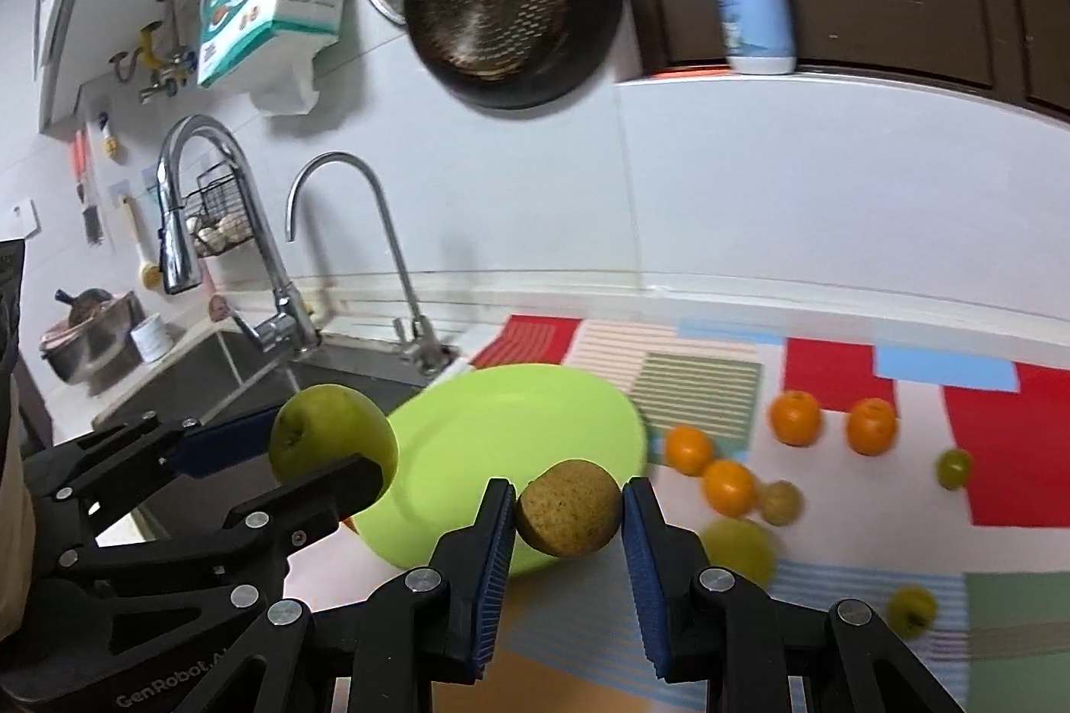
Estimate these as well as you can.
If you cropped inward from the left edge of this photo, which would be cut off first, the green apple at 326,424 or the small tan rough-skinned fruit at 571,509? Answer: the green apple
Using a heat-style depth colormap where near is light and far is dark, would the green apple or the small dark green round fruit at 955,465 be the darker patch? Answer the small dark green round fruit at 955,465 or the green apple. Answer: the small dark green round fruit
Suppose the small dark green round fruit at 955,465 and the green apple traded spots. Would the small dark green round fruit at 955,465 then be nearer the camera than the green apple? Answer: yes
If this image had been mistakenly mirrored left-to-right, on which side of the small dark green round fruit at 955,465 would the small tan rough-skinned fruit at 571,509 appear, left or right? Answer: right
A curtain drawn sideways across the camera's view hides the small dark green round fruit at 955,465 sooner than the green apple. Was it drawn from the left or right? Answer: right
